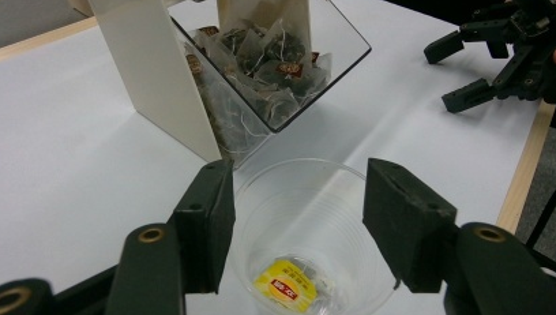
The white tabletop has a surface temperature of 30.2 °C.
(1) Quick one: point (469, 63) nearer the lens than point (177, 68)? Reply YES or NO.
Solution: NO.
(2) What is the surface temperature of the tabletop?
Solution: 30.2 °C
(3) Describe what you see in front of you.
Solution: Your dark gripper fingers are on either side of a clear cup that holds a small item with a yellow and red tag. Behind it is a clear-sided holder filled with tea bags, standing on a white surface with a wooden edge. Another dark gripper is visible at the upper right.
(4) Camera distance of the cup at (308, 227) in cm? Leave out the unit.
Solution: 21.9
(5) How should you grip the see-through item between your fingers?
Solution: Gently, so the thin plastic isn't crushed, and keep it upright.
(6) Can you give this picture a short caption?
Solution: A robot gripper reaches around a clear plastic cup with a yellow-labelled tea bag inside, next to a container of tea bags.
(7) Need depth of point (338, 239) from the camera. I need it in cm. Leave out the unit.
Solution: 21.4
